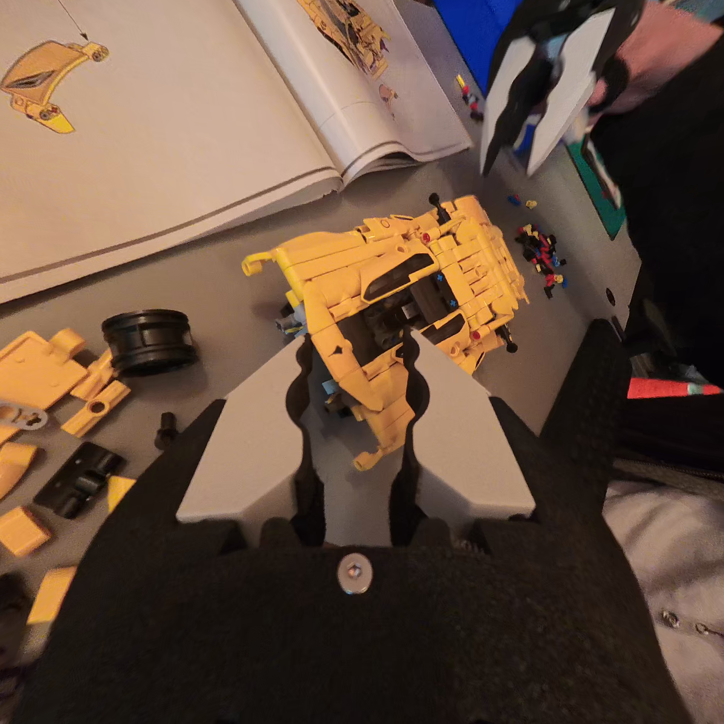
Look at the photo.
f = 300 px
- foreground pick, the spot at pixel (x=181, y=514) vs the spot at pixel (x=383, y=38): spot at pixel (x=181, y=514)
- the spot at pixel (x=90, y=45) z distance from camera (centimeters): 15
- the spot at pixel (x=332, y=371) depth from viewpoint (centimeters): 14
